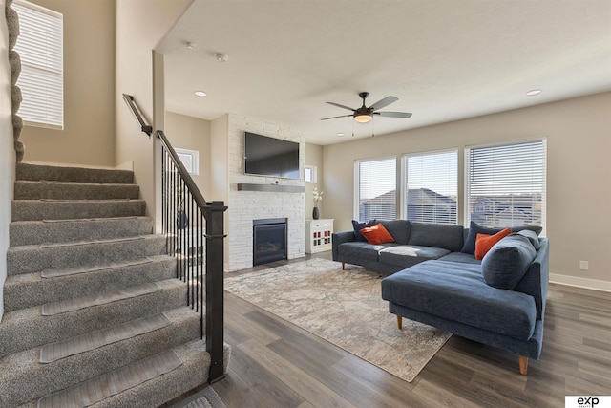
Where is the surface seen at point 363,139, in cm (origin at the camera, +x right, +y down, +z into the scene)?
(146, -164, 656)

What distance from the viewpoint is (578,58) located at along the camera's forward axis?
2857mm

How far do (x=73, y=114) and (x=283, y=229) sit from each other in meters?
3.94

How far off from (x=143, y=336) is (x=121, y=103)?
364 centimetres

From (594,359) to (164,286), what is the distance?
348 centimetres

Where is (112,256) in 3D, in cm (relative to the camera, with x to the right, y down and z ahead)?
(-166, 45, 223)

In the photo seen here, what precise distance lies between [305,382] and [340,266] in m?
3.26

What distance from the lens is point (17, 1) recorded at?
11.5 ft

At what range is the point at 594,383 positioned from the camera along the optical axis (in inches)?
70.3

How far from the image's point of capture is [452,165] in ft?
16.9

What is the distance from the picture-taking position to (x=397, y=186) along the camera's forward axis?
19.4ft

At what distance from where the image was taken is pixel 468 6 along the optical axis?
210 centimetres

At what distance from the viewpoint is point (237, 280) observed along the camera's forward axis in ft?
13.6

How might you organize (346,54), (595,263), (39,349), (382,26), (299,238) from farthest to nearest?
1. (299,238)
2. (595,263)
3. (346,54)
4. (382,26)
5. (39,349)

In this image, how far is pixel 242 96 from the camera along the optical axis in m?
4.04

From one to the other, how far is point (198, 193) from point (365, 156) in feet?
17.2

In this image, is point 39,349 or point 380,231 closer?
point 39,349

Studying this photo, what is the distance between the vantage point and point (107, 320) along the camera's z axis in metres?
1.79

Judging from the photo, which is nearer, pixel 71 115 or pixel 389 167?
pixel 71 115

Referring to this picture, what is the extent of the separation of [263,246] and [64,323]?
3680 mm

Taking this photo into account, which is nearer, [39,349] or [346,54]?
[39,349]

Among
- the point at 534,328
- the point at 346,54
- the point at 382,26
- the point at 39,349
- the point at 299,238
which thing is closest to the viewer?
the point at 39,349

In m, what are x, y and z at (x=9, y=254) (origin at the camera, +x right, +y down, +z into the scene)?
(-2.12, 0.36, 1.85)
